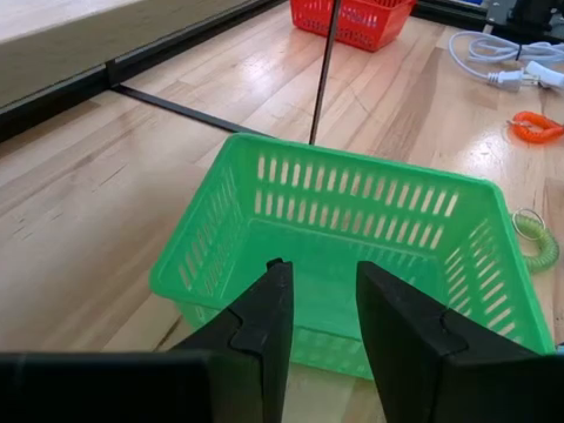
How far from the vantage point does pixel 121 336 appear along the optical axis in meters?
0.190

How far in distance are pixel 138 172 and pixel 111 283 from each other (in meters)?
0.101

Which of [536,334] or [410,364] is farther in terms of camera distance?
[536,334]

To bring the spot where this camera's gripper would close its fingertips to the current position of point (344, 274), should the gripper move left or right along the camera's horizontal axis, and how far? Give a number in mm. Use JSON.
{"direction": "right", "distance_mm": 25}

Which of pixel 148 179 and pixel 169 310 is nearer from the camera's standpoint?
pixel 169 310

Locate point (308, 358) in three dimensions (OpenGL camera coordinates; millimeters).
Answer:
(13, -70, -179)

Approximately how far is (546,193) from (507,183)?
32 millimetres

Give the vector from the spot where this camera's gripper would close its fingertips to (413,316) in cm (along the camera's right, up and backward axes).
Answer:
(1.1, 0.1, 3.9)

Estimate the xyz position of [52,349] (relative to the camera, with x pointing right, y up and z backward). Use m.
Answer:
(-0.110, -0.066, -0.183)

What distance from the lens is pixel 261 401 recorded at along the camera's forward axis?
0.195ft

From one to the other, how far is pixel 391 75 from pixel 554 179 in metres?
0.211

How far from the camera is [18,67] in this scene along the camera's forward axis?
0.083 meters

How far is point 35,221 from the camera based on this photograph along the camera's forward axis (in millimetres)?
242

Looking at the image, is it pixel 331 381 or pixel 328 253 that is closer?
pixel 331 381

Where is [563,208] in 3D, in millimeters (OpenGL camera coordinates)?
(221, 2, -290)

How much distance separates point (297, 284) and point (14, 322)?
147 mm

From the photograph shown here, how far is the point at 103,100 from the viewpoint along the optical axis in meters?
0.356

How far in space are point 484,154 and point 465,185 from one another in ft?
0.516

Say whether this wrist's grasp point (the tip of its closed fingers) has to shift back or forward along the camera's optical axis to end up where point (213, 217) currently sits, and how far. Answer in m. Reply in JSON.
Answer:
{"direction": "forward", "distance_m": 0.091}

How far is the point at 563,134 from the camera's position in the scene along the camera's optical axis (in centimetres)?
37.6

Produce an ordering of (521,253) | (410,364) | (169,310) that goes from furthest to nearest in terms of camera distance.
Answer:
1. (169,310)
2. (521,253)
3. (410,364)

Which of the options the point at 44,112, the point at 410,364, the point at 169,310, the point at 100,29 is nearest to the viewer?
the point at 410,364

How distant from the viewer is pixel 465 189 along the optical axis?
210 mm

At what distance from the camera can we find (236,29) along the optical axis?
20.39 inches

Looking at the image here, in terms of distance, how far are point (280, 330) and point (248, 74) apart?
1.266 feet

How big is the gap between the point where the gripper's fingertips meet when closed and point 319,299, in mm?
110

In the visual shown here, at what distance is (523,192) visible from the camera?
303 millimetres
